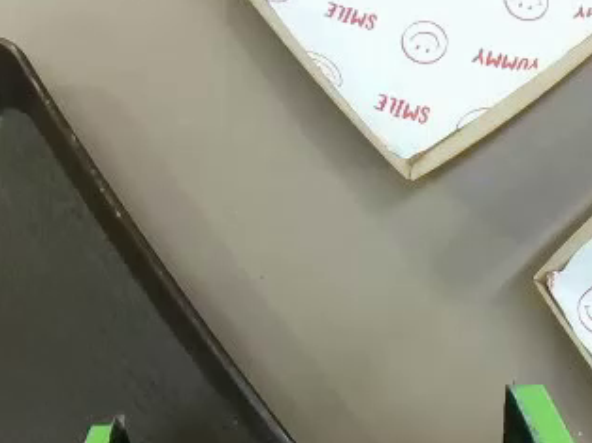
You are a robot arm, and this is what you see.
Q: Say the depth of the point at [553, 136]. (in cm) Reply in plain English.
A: The point at [553, 136] lies at roughly 24.2 centimetres from the camera.
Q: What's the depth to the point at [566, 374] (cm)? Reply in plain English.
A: The z-distance from the camera to the point at [566, 374] is 23.1 centimetres.
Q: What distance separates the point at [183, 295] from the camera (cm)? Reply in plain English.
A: The distance between the lens and the point at [183, 295] is 23.6 centimetres.
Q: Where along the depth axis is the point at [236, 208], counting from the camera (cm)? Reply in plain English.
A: The image puts the point at [236, 208] at a depth of 25.7 centimetres.
